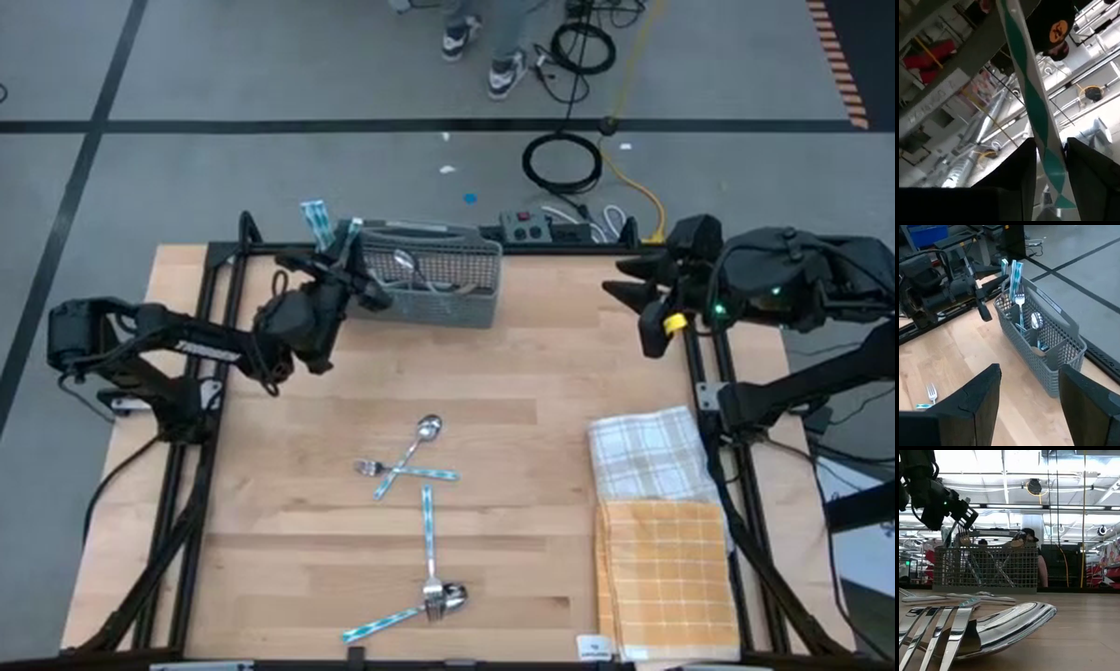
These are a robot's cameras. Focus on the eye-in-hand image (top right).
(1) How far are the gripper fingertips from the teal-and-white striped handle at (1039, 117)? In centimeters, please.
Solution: Roughly 2.1cm.
